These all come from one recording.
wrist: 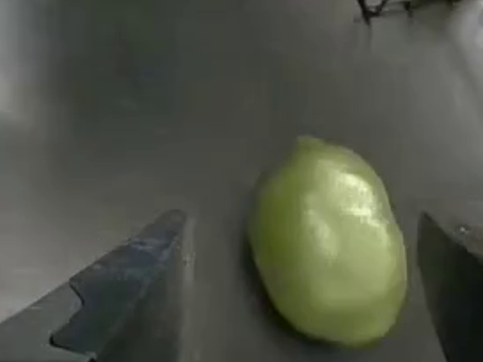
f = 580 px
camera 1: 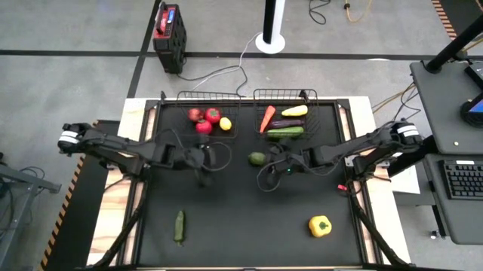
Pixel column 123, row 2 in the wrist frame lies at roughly 0.283 m from the camera.
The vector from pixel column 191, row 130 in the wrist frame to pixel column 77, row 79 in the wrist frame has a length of 0.058 m.
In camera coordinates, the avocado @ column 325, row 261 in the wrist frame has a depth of 0.198 m.
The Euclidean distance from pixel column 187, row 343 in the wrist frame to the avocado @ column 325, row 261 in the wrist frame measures 0.063 m.
